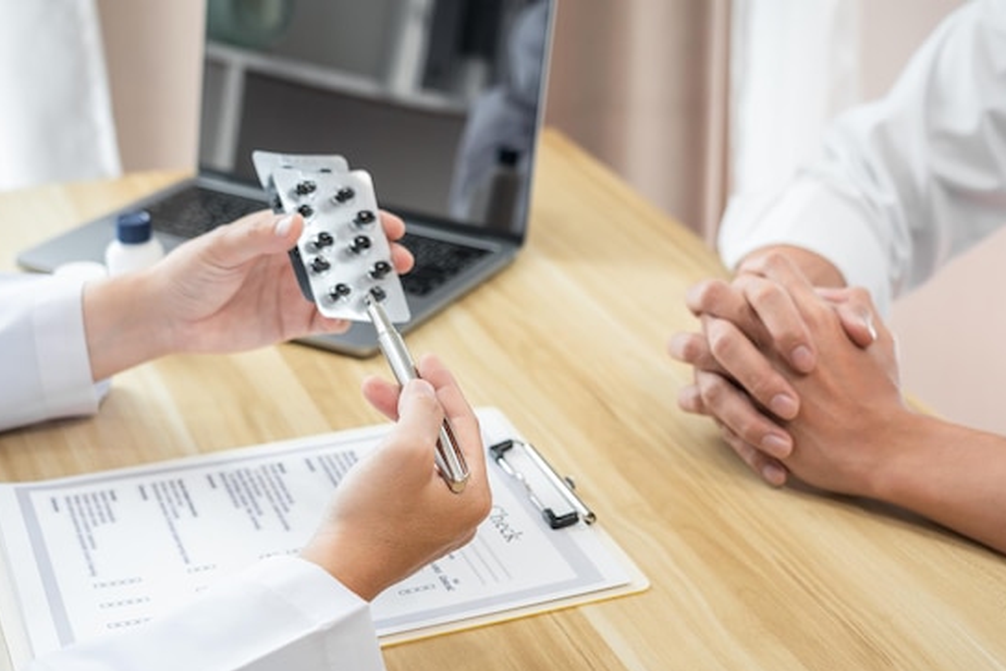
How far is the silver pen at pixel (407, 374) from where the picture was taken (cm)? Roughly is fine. Maybe 97 cm.
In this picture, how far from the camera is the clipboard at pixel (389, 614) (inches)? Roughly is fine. Looks like 38 in.
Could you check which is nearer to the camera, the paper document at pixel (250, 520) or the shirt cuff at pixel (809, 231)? The paper document, I think.
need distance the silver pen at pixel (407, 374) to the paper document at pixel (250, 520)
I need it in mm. Roughly 118 mm in a straight line.
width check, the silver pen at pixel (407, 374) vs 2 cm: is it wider No
